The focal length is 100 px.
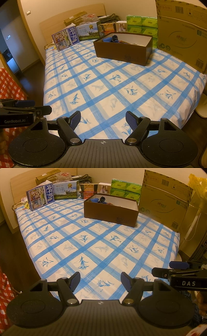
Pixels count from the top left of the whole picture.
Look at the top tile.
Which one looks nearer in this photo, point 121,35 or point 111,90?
point 111,90

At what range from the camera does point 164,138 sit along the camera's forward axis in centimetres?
5.2

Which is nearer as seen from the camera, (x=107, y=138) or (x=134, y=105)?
(x=107, y=138)

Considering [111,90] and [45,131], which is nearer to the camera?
[45,131]

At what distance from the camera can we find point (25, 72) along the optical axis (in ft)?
7.699

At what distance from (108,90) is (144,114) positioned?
181 millimetres

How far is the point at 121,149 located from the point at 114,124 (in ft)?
0.892

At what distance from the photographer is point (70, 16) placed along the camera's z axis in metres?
1.333

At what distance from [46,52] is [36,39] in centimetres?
66.7

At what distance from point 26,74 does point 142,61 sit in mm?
3157

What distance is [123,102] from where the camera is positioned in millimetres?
360

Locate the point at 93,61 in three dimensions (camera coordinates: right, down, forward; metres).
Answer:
(-0.067, -0.184, 0.626)

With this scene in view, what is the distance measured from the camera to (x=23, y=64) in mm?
2161

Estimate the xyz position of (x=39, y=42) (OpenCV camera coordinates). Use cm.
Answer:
(-120.5, -88.4, 139.7)

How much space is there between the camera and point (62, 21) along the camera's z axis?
4.354 ft

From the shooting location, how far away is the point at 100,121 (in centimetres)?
32.5

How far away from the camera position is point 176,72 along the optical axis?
16.10 inches
